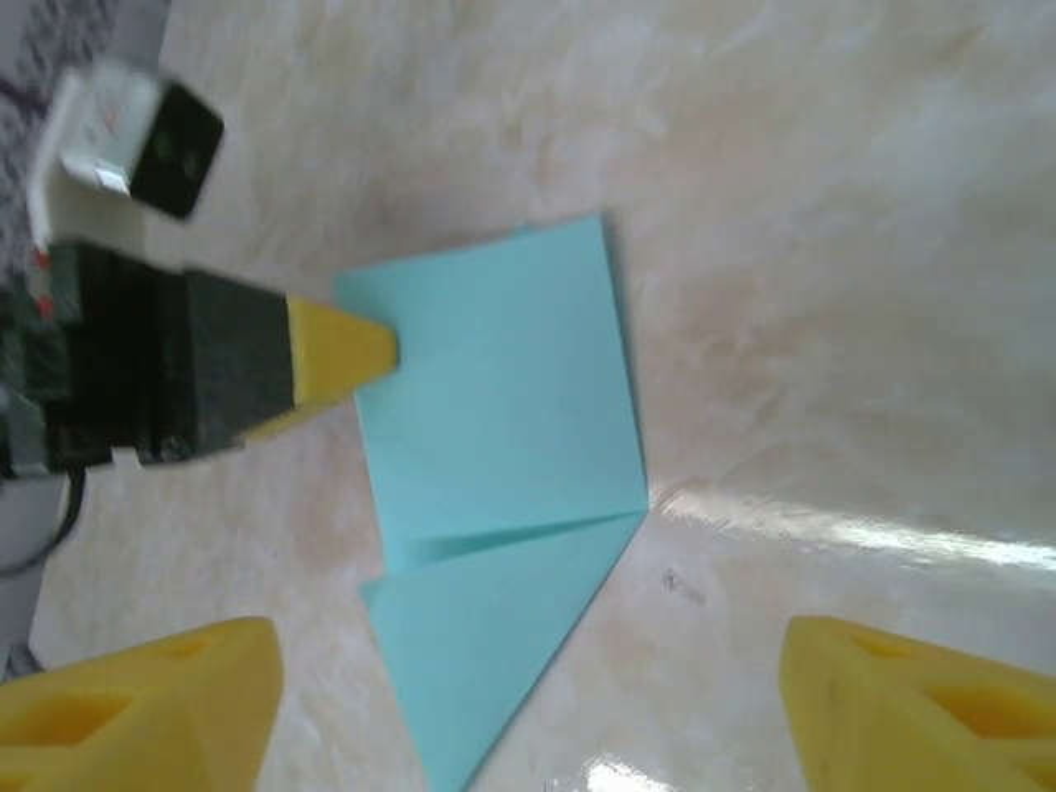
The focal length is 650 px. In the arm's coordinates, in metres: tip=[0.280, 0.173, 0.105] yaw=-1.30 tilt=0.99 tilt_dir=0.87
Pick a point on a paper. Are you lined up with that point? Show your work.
Paper: at (500, 433)
Where the gripper would land if it went straight down: (776, 629)
Gap right in the picture ~ -0.076 m
Gap up in the picture ~ 0.062 m
Picture right, in the arm's axes = (cos(yaw), sin(yaw)) = (cos(-1.30), sin(-1.30)) = (0.267, -0.964)
Picture up, in the arm's axes = (-sin(yaw), cos(yaw)) = (0.964, 0.267)
Move = gap right * picture right + gap up * picture up = -0.076 * (0.267, -0.964) + 0.062 * (0.964, 0.267) = (0.039, 0.090) m
New position = tip + move = (0.280, 0.173) + (0.039, 0.090) = (0.319, 0.263) m
Distance to move = sqrt(0.039**2 + 0.090**2) = 0.098 m
Lined up (within 0.02 m)? 0.098 >= 0.02, so no
